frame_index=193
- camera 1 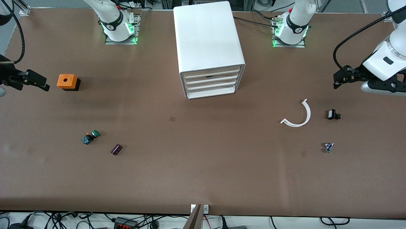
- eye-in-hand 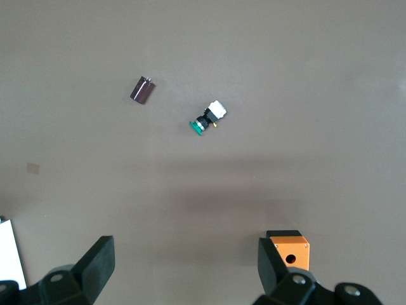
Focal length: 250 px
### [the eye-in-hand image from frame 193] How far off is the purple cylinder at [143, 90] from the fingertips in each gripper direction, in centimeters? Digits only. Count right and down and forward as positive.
(-11.4, -15.1, 37.0)

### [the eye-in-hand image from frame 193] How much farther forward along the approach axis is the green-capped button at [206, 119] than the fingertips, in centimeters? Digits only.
36.8

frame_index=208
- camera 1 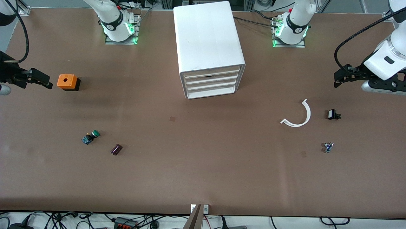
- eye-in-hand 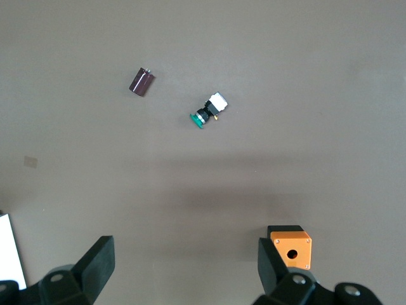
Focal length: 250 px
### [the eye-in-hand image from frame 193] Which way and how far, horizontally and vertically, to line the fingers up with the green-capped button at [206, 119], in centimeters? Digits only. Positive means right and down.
(1.8, -9.0)

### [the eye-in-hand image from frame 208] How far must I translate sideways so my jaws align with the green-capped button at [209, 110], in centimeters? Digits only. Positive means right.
2.3

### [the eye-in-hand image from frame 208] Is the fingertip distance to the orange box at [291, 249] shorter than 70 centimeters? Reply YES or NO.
YES.

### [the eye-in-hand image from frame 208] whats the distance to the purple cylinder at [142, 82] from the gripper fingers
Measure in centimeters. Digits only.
41.2

